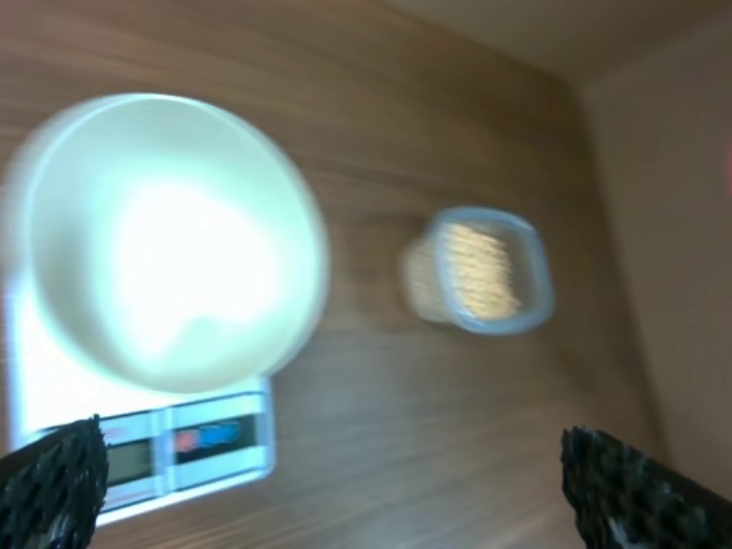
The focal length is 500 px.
- What's the range from the camera to the spot at pixel (363, 44) (centimetres)?
- In this image, the depth of the spot at pixel (363, 44) is roughly 54.9 centimetres.
- How far from the camera would you say the spot at pixel (613, 418) is (centimetres)?
- The camera sees the spot at pixel (613, 418) at a depth of 70.2 centimetres.
- Find the depth of the spot at pixel (583, 130). (Unit: centimetres)
- The depth of the spot at pixel (583, 130) is 86.4 centimetres.
